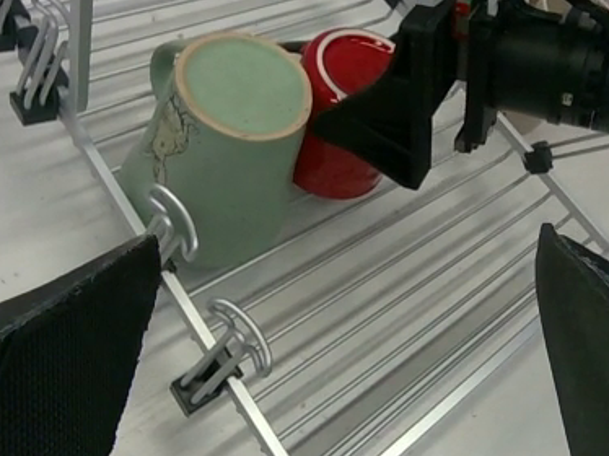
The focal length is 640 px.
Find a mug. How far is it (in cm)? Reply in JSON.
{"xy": [219, 145], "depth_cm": 31.2}
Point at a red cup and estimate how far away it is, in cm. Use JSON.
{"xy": [342, 61], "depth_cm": 40.2}
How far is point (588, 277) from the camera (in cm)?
11.9
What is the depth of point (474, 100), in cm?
33.3
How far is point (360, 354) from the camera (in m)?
0.437
